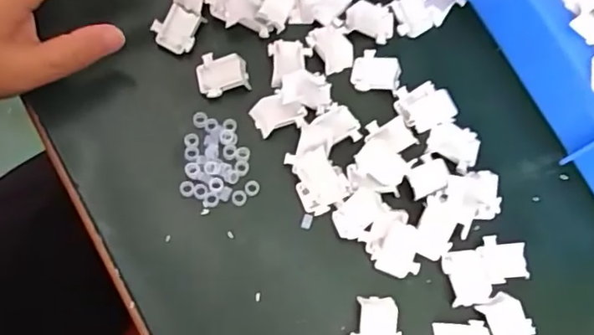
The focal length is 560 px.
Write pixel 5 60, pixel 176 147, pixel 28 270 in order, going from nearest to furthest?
pixel 5 60, pixel 176 147, pixel 28 270

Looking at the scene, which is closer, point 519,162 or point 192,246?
point 192,246

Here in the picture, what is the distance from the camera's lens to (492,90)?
39.3cm

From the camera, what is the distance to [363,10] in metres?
0.394

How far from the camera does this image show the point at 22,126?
109.3 centimetres

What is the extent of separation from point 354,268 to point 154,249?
4.83 inches

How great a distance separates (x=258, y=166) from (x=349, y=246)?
77mm

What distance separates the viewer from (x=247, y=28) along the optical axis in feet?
1.254

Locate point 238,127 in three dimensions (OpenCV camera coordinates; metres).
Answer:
(-0.038, -0.026, 0.366)

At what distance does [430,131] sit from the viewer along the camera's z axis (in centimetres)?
37.9

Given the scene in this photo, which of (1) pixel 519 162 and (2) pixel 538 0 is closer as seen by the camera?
(2) pixel 538 0

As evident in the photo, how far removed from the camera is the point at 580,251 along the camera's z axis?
1.231 feet

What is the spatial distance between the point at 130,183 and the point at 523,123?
271mm

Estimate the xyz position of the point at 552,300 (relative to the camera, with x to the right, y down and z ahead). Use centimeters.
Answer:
(16.4, 8.5, 35.7)

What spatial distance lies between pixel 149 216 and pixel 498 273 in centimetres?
22.1

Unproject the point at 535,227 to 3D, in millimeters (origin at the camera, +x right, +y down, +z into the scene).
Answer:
(159, 40, 370)

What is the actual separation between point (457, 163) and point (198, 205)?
17.1 cm

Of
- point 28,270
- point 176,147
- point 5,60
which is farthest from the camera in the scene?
point 28,270

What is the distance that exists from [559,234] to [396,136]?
129 mm

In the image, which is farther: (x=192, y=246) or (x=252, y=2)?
(x=252, y=2)

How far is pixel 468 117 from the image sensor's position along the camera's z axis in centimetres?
37.7

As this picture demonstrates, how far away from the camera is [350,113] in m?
0.373

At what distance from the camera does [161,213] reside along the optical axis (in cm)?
34.3
